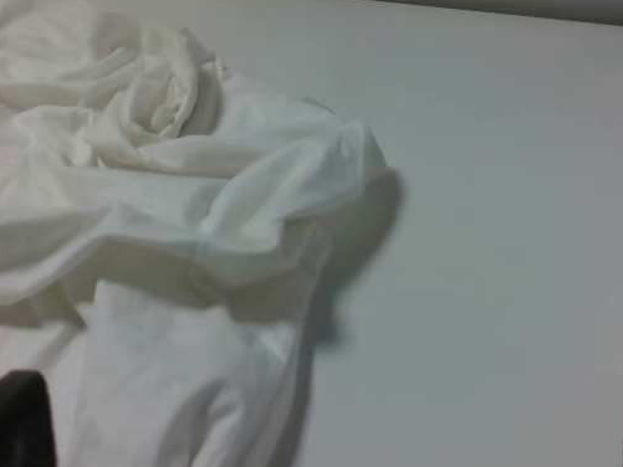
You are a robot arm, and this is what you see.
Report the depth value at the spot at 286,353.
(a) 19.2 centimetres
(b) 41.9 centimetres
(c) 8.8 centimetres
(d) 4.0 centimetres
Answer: (b) 41.9 centimetres
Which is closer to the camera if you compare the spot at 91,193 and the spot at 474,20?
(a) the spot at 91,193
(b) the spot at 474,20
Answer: (a) the spot at 91,193
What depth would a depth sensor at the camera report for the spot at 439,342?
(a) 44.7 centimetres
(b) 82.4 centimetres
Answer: (a) 44.7 centimetres
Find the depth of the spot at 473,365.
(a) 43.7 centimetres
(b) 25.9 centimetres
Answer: (a) 43.7 centimetres
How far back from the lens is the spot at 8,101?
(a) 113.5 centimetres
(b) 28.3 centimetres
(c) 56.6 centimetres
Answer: (c) 56.6 centimetres
